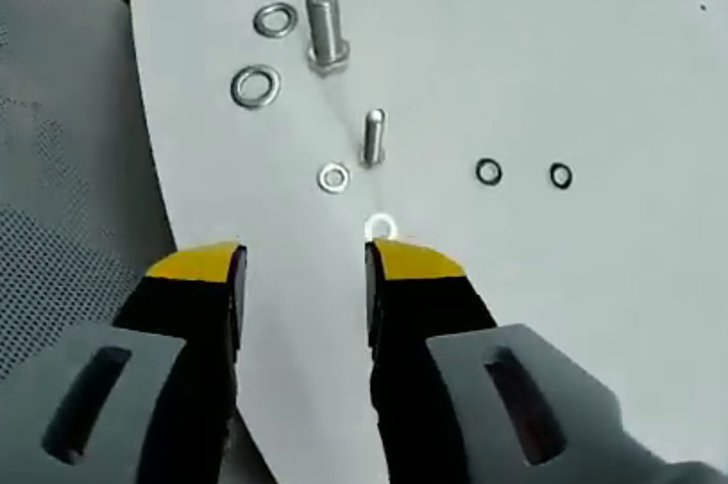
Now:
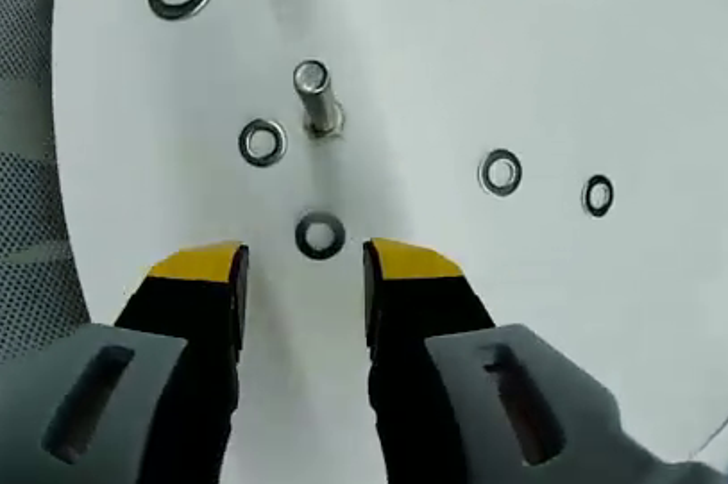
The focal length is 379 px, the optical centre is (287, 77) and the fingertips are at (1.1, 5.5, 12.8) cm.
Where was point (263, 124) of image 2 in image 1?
[332, 165]
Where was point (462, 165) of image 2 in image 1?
[461, 172]
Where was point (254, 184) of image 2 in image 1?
[332, 206]
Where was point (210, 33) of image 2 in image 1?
[282, 115]
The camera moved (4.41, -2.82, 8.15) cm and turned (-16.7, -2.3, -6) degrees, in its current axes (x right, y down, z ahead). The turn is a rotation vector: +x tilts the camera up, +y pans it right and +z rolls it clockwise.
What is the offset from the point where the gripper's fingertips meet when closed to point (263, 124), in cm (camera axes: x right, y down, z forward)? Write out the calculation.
In image 1: (332, 165)
Lens distortion: small
With the camera's turn undone = (332, 165) rotated by (16.7, 2.3, 6) degrees = (343, 58)
Shift in x = 343 − 263 = 80 px
Pixels from centre = 343 − 287 = 56 px
Depth = (focal length × move right − pixels from centre × move ahead) / shift = (379 × 4.41 − 56 × 8.15) / 80 = (1671.39 − 456.4) / 80 = 1214.99 / 80 = 15.2 cm
Right of the camera = (x − centre x) × depth / focal length = (263 − 287) × 15.2 / 379 = -1.0 cm
Down from the camera = (y − centre y) × depth / focal length = (124 − 77) × 15.2 / 379 = 1.9 cm
From the fingertips = (right, down, depth) − fingertips = (-1.0, 1.9, 15.2) − (1.1, 5.5, 12.8) = (-2.1, -3.6, 2.4) cm
Is that point where the fingertips would close? no
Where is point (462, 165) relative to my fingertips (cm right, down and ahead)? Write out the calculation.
In image 1: (461, 172)
Lens distortion: too large to triangulate
Estimated depth ≈ 13.7 cm
Right of the camera ≈ 7.0 cm
Down from the camera ≈ 3.5 cm
From the fingertips = (right, down, depth) − fingertips = (7.0, 3.5, 13.7) − (1.1, 5.5, 12.8) = (5.9, -2.0, 0.9) cm
Is that point where the fingertips would close? no
